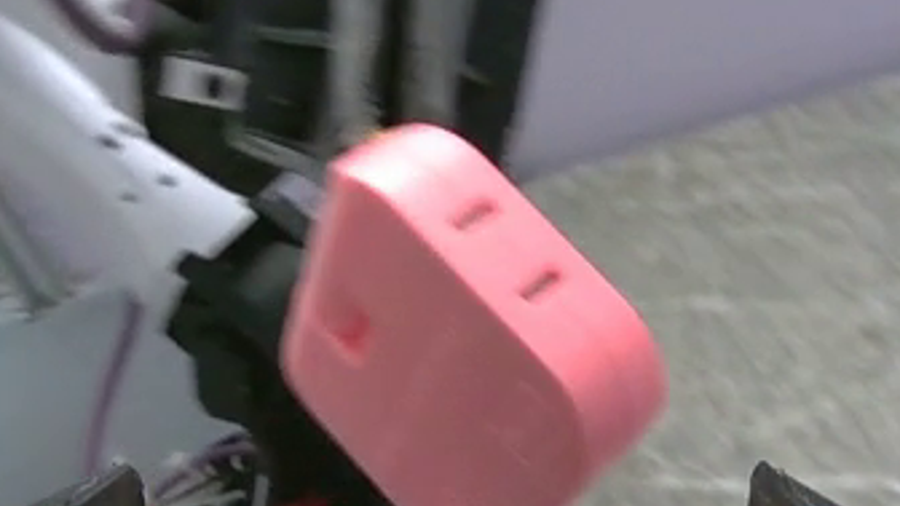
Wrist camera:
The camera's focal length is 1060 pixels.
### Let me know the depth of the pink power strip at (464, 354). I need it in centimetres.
around 14.2 centimetres

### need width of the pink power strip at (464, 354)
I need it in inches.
around 2.1 inches

